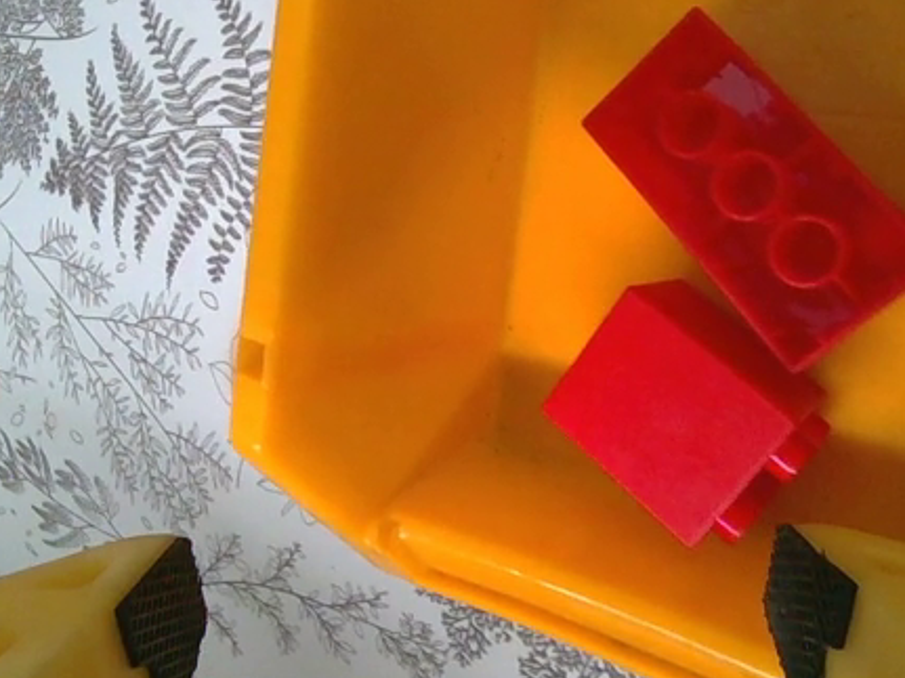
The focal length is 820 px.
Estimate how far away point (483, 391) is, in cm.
19.9
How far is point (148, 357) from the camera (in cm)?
27.9
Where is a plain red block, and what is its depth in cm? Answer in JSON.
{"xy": [788, 225], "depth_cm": 14.7}
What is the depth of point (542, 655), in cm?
20.1
